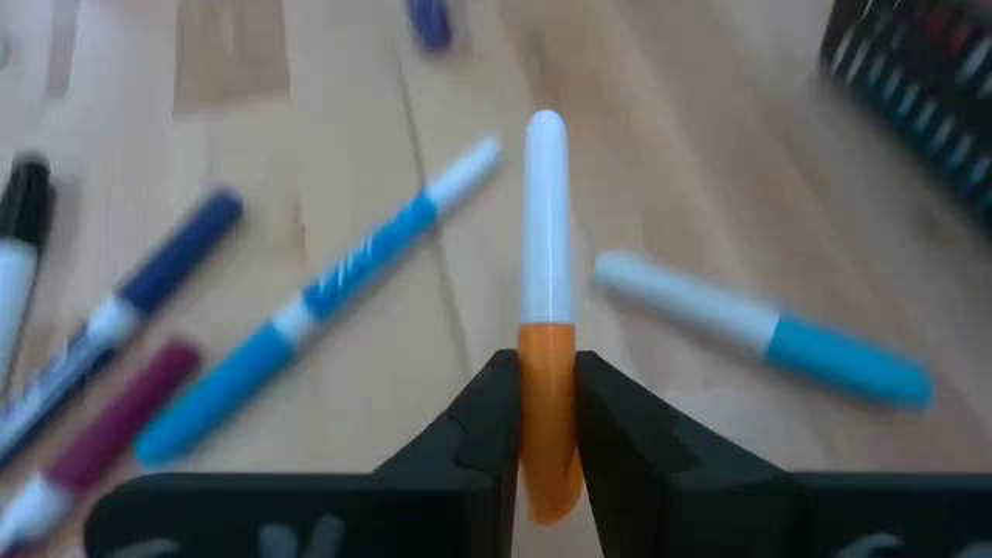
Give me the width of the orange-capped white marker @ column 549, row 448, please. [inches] Approximately 0.4 inches.
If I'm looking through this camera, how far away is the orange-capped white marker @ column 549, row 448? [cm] The orange-capped white marker @ column 549, row 448 sits about 9.4 centimeters away.
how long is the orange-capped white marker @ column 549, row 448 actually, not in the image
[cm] Maybe 8.6 centimeters.
